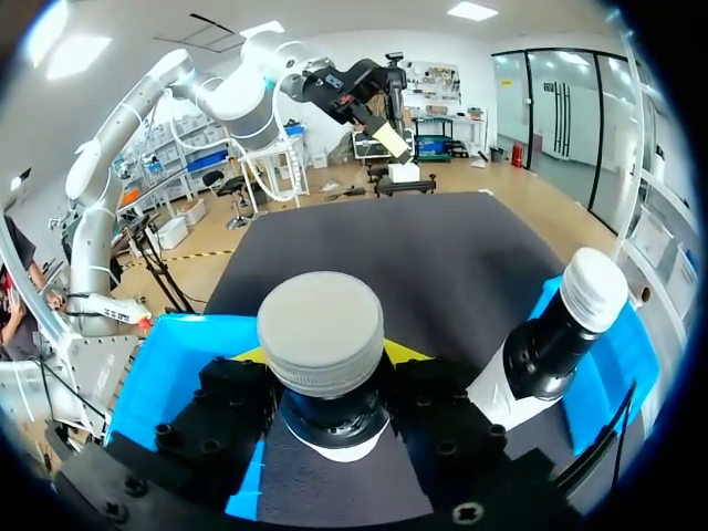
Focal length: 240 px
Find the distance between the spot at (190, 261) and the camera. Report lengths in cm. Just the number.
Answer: 198.4
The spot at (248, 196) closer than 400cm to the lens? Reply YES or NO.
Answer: YES.
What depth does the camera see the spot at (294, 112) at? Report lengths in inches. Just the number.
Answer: 134.6
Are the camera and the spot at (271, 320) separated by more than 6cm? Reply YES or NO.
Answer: YES.
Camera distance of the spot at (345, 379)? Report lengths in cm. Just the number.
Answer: 6.6
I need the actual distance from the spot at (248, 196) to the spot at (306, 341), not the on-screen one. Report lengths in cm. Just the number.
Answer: 293.7
